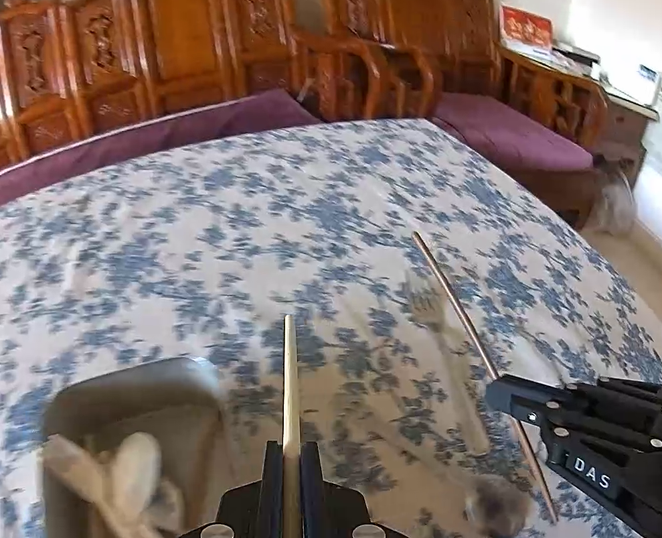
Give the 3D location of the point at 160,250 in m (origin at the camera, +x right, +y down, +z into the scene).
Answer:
(-0.183, -0.025, 0.420)

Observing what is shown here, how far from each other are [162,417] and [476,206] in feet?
1.486

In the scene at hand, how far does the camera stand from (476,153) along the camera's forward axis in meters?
0.670

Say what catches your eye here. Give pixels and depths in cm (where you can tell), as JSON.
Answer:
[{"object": "grey bin", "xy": [133, 385], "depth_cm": 24.4}, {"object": "pale chopstick", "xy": [290, 378]}, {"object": "fork", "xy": [434, 324], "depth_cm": 35.2}]

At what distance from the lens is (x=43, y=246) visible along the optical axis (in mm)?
433

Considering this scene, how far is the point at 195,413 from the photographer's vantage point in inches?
10.54

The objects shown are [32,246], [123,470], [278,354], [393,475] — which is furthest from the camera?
[32,246]

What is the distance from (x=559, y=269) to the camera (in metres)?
0.434

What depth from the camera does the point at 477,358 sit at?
1.066 feet

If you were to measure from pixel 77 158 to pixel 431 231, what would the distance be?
953 mm

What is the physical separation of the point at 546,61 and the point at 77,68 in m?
1.667

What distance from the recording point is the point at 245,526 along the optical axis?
2.82 inches

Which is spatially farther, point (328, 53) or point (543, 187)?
point (543, 187)

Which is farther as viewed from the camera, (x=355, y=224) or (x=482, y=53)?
(x=482, y=53)

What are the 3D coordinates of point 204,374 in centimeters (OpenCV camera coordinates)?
(-8.2, 6.7, 25.1)

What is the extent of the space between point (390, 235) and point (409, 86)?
64.8cm

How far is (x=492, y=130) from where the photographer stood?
3.430 feet

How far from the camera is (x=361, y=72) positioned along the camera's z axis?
89.1cm
